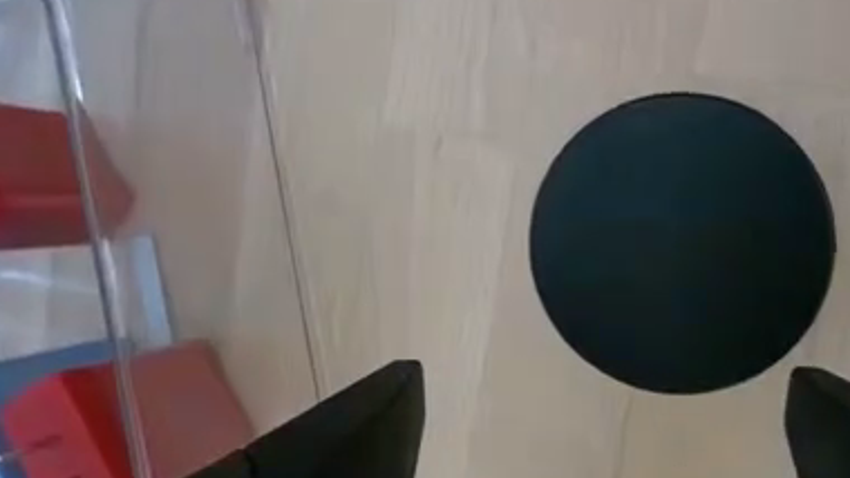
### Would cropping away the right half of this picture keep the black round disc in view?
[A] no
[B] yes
A

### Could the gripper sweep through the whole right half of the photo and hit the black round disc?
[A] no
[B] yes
B

